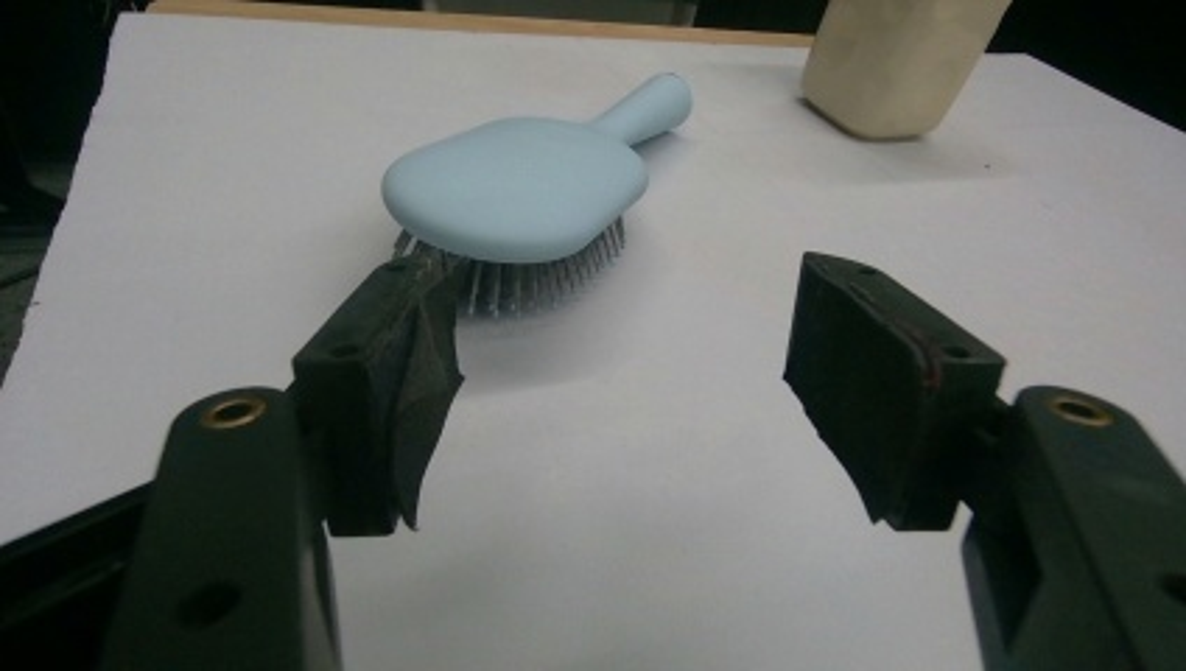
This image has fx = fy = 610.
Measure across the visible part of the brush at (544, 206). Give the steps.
Physical span: about 9.8 cm
Edges: (394, 249), (647, 178)
Span in pixels = sqrt((647 - 394)^2 + (249 - 178)^2) = 263 px
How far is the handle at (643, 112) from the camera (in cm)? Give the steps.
Physical span: about 2.4 cm
Edges: (629, 93), (657, 131)
Span in pixels = sqrt((657 - 629)^2 + (131 - 93)^2) = 47 px
Depth = focal length * physical span / span in pixels = 610 * 2.4 / 47 = 31.1 cm
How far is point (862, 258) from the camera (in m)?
0.283
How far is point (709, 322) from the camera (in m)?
0.229
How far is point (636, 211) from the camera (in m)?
0.278
